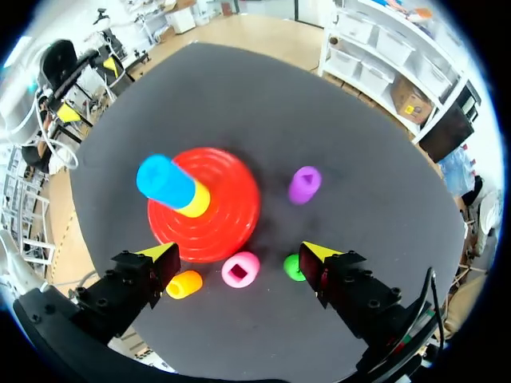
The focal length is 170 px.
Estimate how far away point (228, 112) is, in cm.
29.5
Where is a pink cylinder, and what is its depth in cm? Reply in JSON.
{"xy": [240, 269], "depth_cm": 17.0}
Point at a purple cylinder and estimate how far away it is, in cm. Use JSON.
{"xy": [306, 183], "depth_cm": 18.3}
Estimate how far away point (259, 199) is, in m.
0.235
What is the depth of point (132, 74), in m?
1.738
